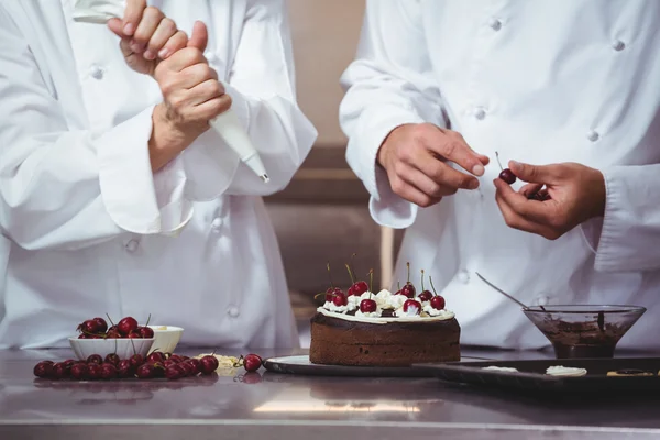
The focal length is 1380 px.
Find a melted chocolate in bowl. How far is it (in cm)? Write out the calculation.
Pixel: (584, 328)
Endpoints: (538, 328), (636, 321)
Size in pixels = sqrt((636 - 538)**2 + (328 - 321)**2) = 98 px
Physical size ~ 13.7 cm
Depth = focal length * physical size / size in pixels = 1380 * 13.7 / 98 = 192.9 cm
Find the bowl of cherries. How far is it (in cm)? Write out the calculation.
Pixel: (112, 338)
Endpoints: (69, 340), (153, 337)
Size in pixels = sqrt((153 - 69)**2 + (340 - 337)**2) = 84 px
Physical size ~ 11.2 cm
Depth = focal length * physical size / size in pixels = 1380 * 11.2 / 84 = 184.0 cm
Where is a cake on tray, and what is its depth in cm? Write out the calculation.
Pixel: (383, 328)
Endpoints: (311, 327), (460, 328)
Size in pixels = sqrt((460 - 311)**2 + (328 - 327)**2) = 149 px
Physical size ~ 20.7 cm
Depth = focal length * physical size / size in pixels = 1380 * 20.7 / 149 = 191.7 cm
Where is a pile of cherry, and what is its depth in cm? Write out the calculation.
Pixel: (138, 366)
Endpoints: (34, 371), (261, 362)
Size in pixels = sqrt((261 - 34)**2 + (371 - 362)**2) = 227 px
Physical size ~ 28.6 cm
Depth = focal length * physical size / size in pixels = 1380 * 28.6 / 227 = 173.9 cm
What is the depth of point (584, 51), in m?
2.468
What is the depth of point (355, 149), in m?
2.565
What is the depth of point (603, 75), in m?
2.447
